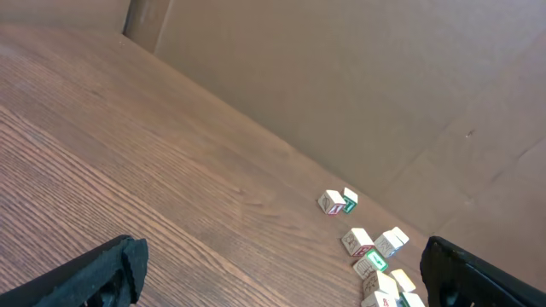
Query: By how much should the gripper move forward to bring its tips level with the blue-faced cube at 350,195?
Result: 35.0 cm
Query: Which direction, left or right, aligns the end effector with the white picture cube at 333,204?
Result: right
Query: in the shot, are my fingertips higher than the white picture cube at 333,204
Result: no
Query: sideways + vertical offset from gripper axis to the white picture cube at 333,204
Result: right by 10.0 cm; down by 21.1 cm
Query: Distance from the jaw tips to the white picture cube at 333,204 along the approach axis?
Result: 31.4 cm
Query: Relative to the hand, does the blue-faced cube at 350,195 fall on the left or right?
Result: right
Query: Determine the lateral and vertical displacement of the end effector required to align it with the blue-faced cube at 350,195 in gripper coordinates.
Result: right by 13.9 cm; down by 21.9 cm
